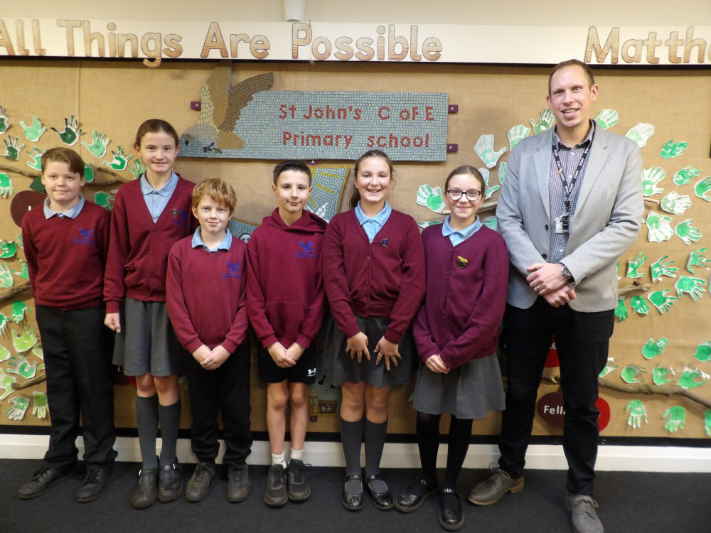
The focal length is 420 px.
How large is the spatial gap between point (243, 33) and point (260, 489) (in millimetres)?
2211

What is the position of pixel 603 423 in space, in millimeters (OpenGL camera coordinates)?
(1327, -837, -2262)

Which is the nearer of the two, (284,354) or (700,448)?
(284,354)

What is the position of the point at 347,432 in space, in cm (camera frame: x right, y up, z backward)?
(-4, -79, -201)

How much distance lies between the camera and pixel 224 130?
2.15 meters

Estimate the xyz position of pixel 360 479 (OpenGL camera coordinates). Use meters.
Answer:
(0.03, -1.01, -2.01)

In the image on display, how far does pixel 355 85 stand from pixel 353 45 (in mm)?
180

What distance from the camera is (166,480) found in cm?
199

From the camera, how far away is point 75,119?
2.18 metres

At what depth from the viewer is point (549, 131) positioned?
6.12 feet

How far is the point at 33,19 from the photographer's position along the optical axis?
2.07 m

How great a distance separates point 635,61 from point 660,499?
2.11 meters

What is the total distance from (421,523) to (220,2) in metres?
2.71

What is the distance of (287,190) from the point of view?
6.18ft

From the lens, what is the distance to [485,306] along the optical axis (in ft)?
5.61

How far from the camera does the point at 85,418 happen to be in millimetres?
2072

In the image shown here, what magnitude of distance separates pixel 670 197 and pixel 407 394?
1680mm

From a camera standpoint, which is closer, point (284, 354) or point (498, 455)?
point (284, 354)

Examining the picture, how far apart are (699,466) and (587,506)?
2.90 feet

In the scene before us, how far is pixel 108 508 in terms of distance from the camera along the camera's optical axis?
1.89 metres

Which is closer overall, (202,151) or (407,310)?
(407,310)
